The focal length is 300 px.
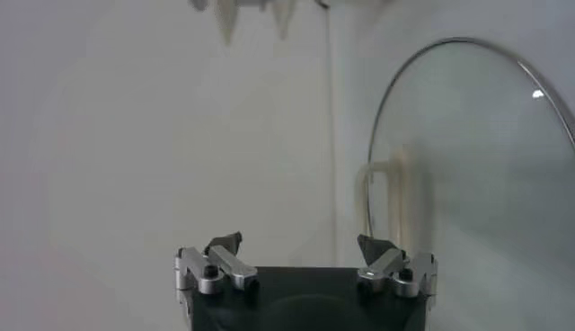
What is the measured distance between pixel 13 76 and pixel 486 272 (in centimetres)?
80.7

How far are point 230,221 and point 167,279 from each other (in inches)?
6.81

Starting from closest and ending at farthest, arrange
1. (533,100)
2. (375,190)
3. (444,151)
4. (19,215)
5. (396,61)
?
(533,100), (444,151), (396,61), (375,190), (19,215)

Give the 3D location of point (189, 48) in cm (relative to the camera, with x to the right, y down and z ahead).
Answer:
(-20.2, -23.9, 59.4)

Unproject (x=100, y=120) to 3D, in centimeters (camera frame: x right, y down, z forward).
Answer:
(-37.7, -9.3, 58.5)

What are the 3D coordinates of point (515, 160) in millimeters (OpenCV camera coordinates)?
(146, -4, 189)

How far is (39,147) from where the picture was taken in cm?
57.8

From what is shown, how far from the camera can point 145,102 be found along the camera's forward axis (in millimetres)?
590

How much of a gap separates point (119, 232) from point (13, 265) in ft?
0.698

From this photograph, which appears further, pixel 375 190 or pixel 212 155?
pixel 212 155

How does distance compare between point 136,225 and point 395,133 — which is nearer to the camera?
point 395,133

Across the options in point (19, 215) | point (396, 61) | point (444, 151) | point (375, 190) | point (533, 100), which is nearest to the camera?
point (533, 100)

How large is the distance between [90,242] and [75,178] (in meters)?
0.131

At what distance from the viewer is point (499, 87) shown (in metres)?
0.197

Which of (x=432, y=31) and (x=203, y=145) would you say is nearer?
(x=432, y=31)

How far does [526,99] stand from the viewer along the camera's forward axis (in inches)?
7.02

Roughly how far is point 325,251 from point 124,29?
60.7 centimetres

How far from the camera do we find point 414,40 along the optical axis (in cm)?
29.2

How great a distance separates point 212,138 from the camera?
60.1cm

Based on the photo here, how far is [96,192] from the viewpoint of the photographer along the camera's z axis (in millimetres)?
587

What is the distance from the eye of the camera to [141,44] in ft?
1.926

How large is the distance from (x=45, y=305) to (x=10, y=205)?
0.689 ft

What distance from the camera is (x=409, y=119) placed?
1.022 feet
